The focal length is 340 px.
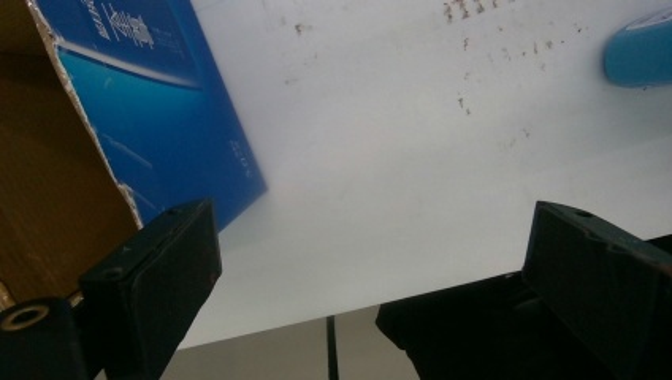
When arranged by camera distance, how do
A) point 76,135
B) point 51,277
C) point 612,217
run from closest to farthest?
1. point 51,277
2. point 76,135
3. point 612,217

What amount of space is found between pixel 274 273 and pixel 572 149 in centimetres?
28.4

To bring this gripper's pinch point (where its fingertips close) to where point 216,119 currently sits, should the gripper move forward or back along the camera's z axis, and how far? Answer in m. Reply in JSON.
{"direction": "forward", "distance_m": 0.144}

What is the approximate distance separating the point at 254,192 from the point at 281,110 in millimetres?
74

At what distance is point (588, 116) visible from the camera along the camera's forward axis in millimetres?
274

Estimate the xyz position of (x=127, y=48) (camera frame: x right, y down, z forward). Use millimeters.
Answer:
(-109, -75, 179)

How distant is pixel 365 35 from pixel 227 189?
16.1 cm

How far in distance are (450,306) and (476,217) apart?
0.589 ft

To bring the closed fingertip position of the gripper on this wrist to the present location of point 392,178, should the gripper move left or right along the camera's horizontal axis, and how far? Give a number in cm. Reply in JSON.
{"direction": "right", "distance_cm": 3.9}

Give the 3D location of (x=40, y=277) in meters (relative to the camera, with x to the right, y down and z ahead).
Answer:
(-0.168, 0.050, 0.194)

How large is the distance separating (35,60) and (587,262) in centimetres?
32.1

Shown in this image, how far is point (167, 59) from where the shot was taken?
0.214 metres

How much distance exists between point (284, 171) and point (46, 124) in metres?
0.169

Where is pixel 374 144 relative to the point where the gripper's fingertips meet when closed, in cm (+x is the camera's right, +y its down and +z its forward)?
(2.4, -4.5, 18.1)

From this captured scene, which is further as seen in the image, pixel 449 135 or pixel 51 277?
pixel 449 135

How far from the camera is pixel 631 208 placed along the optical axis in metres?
0.290

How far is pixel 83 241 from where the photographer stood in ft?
0.738

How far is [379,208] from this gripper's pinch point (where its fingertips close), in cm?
19.8

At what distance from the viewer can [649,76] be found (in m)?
0.224

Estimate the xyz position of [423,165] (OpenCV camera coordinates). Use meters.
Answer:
(0.077, -0.021, 0.295)

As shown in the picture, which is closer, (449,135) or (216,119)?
(216,119)

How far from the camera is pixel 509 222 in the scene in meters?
0.302

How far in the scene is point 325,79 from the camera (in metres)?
0.284

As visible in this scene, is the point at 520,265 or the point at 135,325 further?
the point at 520,265

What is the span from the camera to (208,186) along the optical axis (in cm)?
21.7

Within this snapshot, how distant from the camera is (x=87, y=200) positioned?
23.8 centimetres

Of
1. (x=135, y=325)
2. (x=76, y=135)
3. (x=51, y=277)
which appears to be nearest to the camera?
(x=135, y=325)
